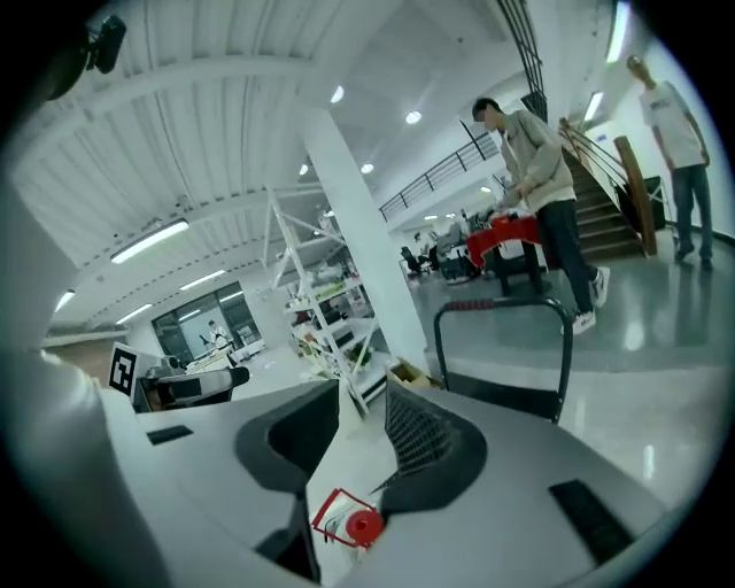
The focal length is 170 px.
Find the real distance, not the image one, between point (275, 329) and point (260, 314). Tell me briefly. approx 68 cm
What is the distance between point (331, 160) and point (256, 185), measured point to point? Tell me briefly. Best guess: 166 cm.
Point (296, 325) and point (256, 185): which of them is farther from the lens? Tell me briefly. Farther: point (296, 325)
Need to know if point (331, 160) is further from the camera than point (260, 314). Return a boolean. false
Let me know the depth of point (354, 394). Answer in a sentence. It's roughly 126 cm from the lens.
What's the camera's distance to point (379, 194)? Tell me briefly. Somewhere near 774 cm.
How far away does point (275, 329) sit from the point where this was shot? Answer in a sentence. I'd estimate 523 cm.
